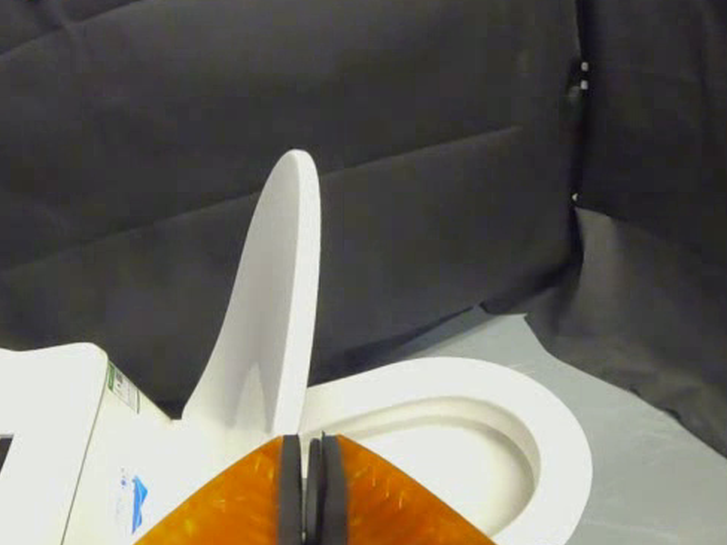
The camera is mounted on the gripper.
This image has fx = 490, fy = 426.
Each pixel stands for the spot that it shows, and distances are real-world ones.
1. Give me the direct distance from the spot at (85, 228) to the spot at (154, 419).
~40.1 centimetres
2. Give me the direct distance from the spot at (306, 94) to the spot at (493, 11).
~36.2 centimetres
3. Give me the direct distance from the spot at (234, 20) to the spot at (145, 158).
~27.6 centimetres
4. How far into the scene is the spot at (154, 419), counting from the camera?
~51.6 centimetres
